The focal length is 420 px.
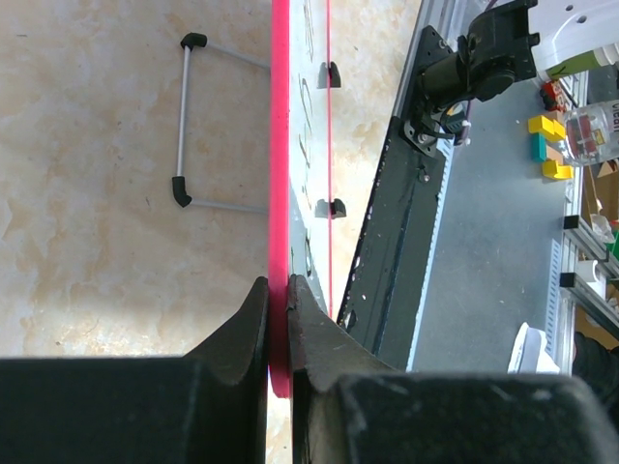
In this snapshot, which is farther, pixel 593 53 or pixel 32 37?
pixel 593 53

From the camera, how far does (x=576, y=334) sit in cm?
85.0

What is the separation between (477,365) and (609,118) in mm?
575

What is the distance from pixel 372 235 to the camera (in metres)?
0.498

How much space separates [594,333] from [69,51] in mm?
1043

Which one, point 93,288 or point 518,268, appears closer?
point 93,288

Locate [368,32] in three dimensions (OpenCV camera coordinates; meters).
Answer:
(0.074, -0.256, 0.539)

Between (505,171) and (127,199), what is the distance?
0.637m

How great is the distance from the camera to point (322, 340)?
0.091 metres

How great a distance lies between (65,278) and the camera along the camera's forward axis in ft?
0.928

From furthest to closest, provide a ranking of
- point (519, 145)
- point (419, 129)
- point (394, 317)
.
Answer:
point (519, 145) > point (419, 129) > point (394, 317)

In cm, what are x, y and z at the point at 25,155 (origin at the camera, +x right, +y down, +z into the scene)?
(-19.7, -5.3, 27.5)

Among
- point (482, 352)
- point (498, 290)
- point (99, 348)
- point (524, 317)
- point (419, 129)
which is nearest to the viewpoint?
point (99, 348)

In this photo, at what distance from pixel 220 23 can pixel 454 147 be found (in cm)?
39.2

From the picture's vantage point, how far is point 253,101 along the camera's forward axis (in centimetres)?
40.9

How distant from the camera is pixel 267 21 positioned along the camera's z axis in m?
0.431

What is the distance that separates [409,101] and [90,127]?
1.361 feet

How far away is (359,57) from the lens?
0.521m

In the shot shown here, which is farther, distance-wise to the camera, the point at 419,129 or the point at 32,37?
the point at 419,129

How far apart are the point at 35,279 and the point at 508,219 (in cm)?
68.8

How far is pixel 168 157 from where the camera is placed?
34.4 cm

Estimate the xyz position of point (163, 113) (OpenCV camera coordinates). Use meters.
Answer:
(-0.124, -0.100, 0.345)

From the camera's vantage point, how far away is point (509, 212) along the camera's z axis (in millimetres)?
724
